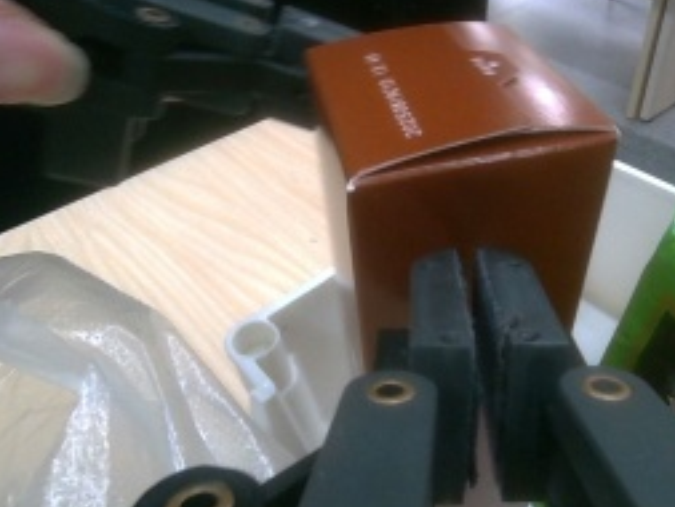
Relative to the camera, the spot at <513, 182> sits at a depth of 8 cm.
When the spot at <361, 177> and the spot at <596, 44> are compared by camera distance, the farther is the spot at <596, 44>.
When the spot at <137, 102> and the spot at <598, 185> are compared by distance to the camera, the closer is the spot at <598, 185>.
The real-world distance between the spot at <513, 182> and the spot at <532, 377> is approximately 3 cm.
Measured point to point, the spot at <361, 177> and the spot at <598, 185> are 4 cm apart.
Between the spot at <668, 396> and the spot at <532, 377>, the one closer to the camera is the spot at <532, 377>.
